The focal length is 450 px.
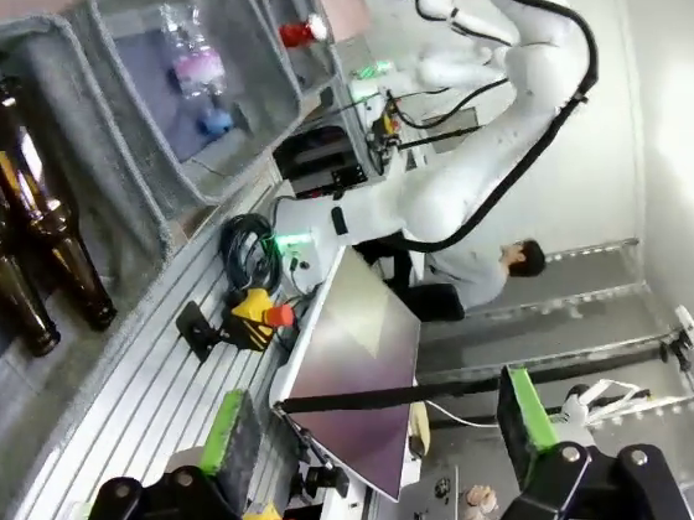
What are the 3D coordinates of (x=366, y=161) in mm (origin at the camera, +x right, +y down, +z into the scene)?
(92, -482, 2159)

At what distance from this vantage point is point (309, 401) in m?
0.64

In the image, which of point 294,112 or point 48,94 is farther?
point 294,112

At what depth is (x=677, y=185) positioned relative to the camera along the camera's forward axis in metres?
2.45

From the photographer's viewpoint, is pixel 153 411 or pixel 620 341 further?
pixel 620 341

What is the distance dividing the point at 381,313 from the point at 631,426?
251.5 centimetres

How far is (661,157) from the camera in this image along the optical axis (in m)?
2.63

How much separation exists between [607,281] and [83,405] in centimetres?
410.0

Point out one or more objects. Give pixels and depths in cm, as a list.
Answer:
- red can (301, 31): 65.1 cm

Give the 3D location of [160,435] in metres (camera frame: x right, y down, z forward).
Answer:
(-0.250, 0.231, 0.532)

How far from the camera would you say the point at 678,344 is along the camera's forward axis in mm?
469

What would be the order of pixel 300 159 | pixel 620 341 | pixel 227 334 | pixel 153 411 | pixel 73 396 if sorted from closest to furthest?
pixel 73 396, pixel 153 411, pixel 227 334, pixel 300 159, pixel 620 341

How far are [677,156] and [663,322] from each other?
137.1 centimetres

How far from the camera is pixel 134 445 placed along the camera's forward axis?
0.48 metres

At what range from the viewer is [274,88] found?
0.57m

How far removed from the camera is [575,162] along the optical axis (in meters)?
3.29

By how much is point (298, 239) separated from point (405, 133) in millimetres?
1916

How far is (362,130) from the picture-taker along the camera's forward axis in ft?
6.69
